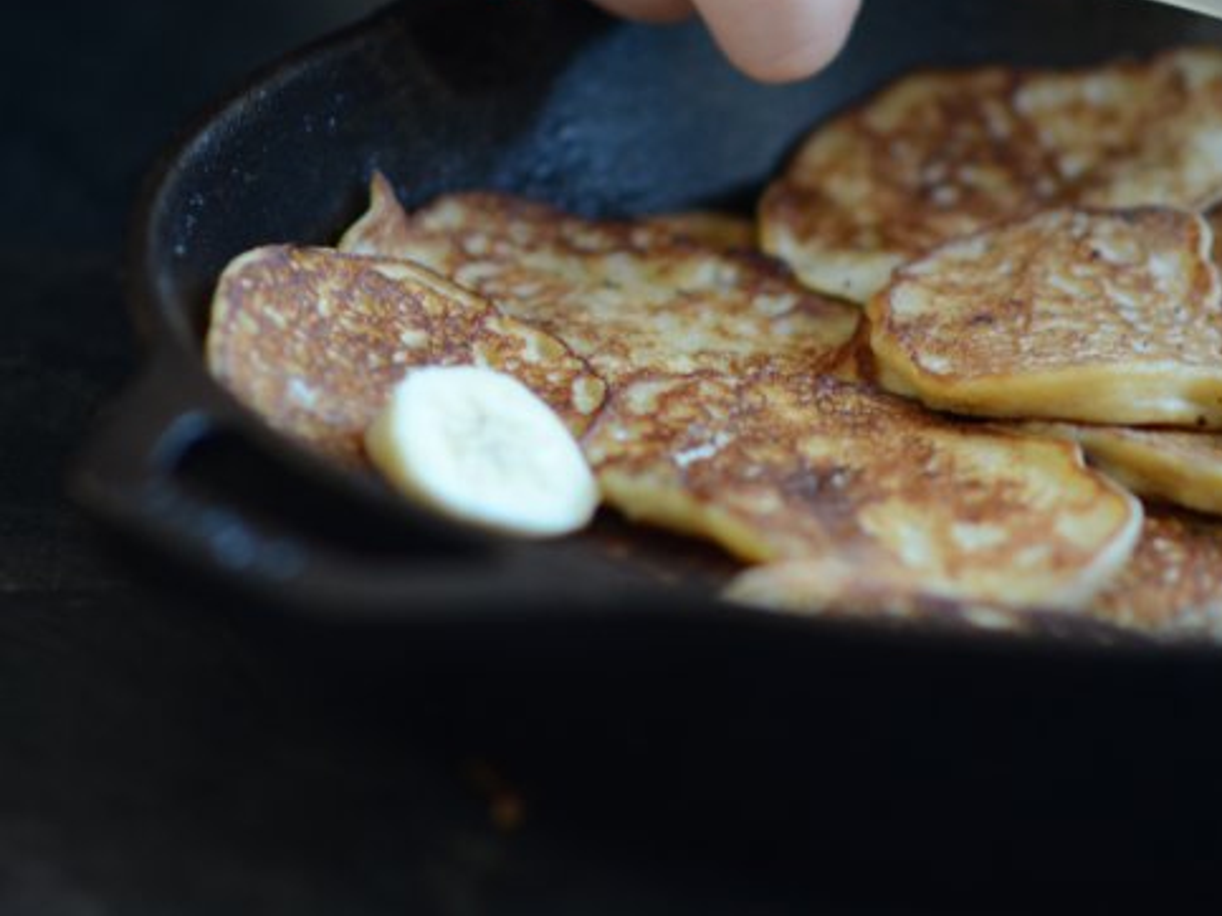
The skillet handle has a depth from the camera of 16.4 in.
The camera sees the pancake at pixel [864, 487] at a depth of 18.5 in.
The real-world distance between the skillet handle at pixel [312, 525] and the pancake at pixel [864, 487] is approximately 3.7 in.
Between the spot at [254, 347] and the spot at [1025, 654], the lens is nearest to the spot at [1025, 654].
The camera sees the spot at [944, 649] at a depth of 15.2 in.
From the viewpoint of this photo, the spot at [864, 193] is 23.4 in away.
